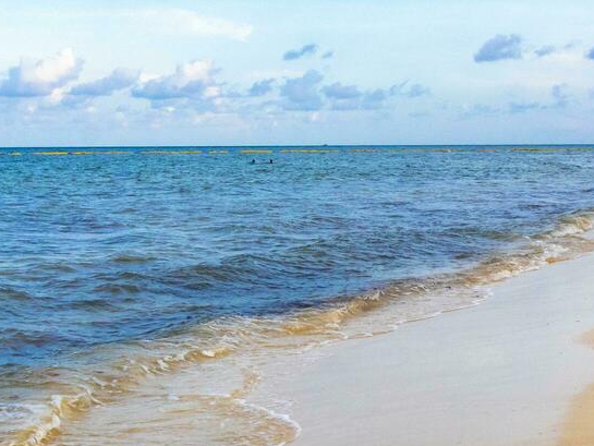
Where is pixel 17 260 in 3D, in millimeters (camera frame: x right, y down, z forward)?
(-6876, 885, 22582)

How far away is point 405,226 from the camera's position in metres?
30.7

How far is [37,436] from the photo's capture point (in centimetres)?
995

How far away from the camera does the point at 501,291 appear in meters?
18.0

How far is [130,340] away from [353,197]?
31.1m

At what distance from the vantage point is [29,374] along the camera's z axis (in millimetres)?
12535

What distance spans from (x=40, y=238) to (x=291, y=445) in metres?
19.8

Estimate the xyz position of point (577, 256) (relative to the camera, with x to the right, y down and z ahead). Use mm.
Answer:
(7491, 904, 22902)

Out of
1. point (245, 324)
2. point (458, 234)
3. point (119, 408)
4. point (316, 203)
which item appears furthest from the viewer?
point (316, 203)

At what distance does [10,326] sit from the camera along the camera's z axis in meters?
15.3

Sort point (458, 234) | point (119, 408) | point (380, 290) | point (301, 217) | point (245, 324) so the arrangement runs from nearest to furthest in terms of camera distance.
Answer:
1. point (119, 408)
2. point (245, 324)
3. point (380, 290)
4. point (458, 234)
5. point (301, 217)

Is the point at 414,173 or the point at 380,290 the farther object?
the point at 414,173

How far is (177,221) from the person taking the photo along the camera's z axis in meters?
32.5

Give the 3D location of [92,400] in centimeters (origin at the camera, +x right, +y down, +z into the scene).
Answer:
(-253, 221, 1141)

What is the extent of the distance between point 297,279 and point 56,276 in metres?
5.35

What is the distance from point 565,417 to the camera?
9057mm

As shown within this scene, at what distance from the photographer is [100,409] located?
1109 centimetres

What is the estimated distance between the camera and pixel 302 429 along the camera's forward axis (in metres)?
9.82

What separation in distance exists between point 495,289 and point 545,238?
970cm

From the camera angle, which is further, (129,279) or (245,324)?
(129,279)

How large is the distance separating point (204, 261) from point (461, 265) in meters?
6.47

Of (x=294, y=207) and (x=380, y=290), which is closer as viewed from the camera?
(x=380, y=290)

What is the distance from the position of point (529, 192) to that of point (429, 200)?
8.92m
